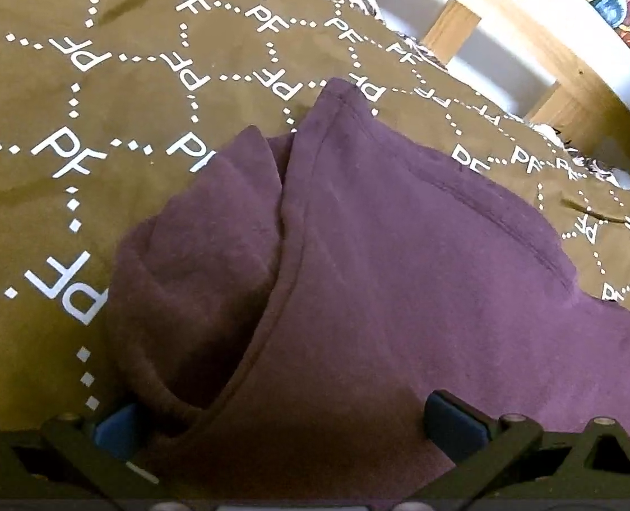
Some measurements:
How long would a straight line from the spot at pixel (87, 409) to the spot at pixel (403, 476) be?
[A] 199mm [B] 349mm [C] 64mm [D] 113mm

D

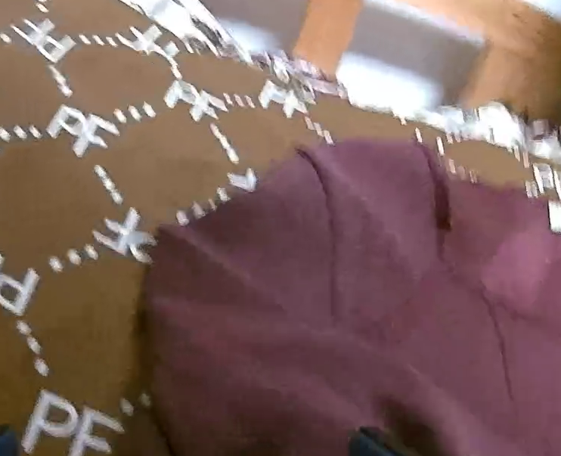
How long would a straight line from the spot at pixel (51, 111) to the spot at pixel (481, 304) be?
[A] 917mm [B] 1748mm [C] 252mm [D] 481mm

C

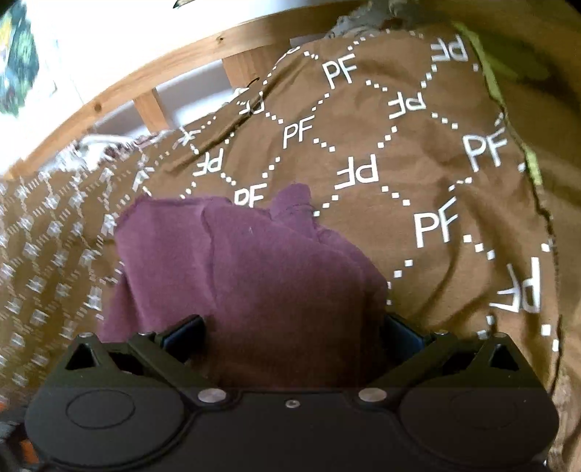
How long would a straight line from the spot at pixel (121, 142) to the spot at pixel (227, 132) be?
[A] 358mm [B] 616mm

A

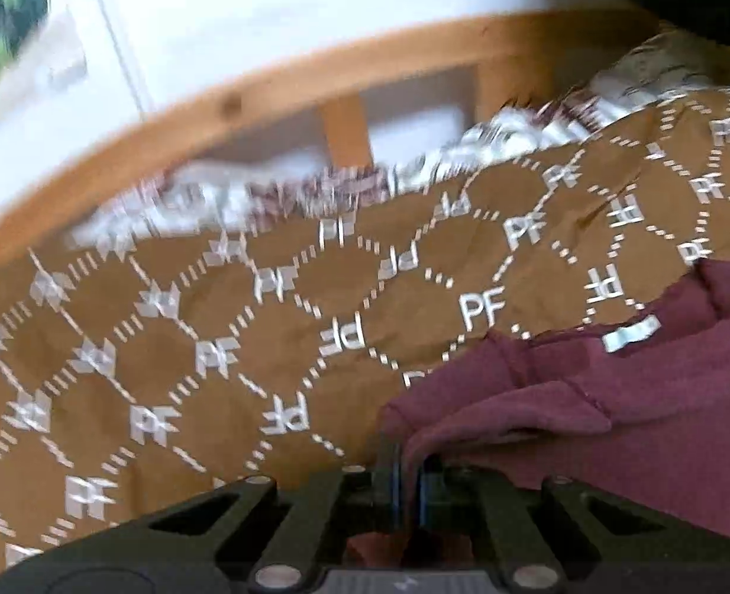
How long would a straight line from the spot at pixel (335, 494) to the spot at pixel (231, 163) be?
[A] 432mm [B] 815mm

A

